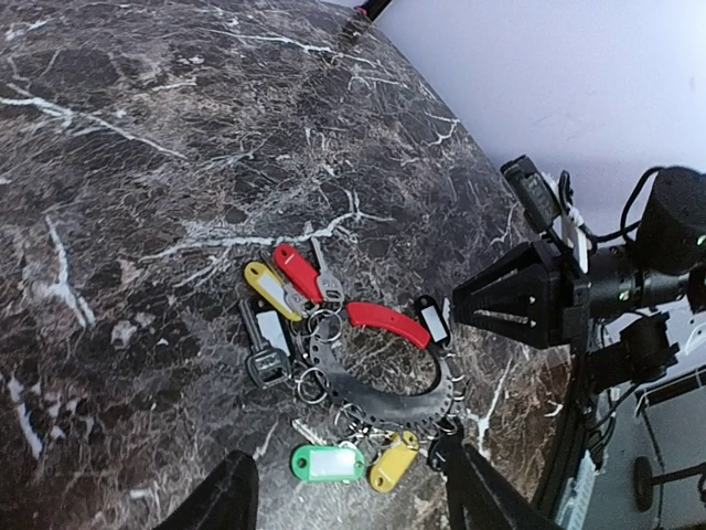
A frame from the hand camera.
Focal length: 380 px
- is the red segment at pixel column 364, row 314 to the right of the robot's gripper?
(A) No
(B) Yes
- (B) Yes
- Given a maximum fingertip travel of 0.4 meters, is the silver key at pixel column 329, row 284 out of reach of the gripper?
(A) Yes
(B) No
- (B) No
- After the gripper moves 0.075 meters in its pointing direction, are the fingertips beyond the point level with the red segment at pixel column 364, row 314?
(A) Yes
(B) No
- (B) No
